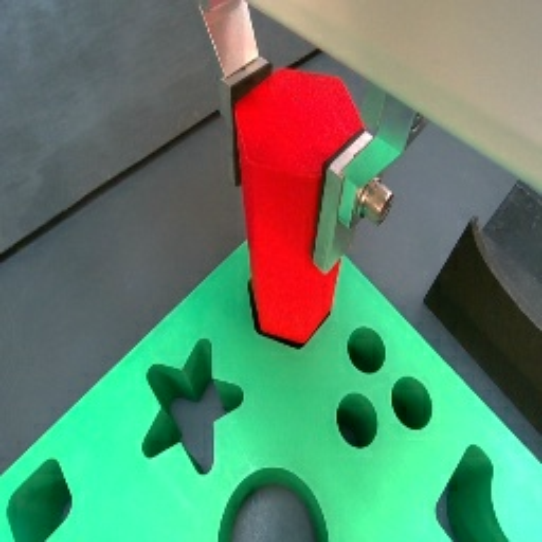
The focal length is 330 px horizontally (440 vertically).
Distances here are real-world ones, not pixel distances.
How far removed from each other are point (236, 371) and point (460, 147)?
29.1 centimetres

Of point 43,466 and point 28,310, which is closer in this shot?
point 43,466

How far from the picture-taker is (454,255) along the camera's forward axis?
0.217 m

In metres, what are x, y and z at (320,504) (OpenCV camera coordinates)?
(0.027, 0.085, 0.160)

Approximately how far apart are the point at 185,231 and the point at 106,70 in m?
0.134

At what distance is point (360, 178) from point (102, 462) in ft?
0.532

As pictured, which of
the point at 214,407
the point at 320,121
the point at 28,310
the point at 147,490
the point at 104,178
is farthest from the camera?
the point at 104,178

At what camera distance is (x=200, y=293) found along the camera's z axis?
21.0cm

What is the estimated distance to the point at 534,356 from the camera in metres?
0.198

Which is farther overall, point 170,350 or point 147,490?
point 170,350

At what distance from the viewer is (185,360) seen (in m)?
0.192

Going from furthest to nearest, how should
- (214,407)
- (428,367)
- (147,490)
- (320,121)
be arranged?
(214,407), (428,367), (147,490), (320,121)

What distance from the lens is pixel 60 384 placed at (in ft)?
0.780

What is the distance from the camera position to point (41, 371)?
0.794 feet

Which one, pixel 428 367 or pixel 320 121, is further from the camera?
pixel 428 367

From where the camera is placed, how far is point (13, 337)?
254mm

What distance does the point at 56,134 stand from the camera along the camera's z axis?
0.288 metres

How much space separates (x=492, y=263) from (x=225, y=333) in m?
0.165

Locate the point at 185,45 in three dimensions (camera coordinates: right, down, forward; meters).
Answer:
(-0.079, -0.171, 0.329)

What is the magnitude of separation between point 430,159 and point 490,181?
55 millimetres

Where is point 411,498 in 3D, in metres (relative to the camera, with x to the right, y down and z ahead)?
(0.072, 0.083, 0.160)

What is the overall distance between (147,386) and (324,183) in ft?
0.436

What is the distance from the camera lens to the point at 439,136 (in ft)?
1.110
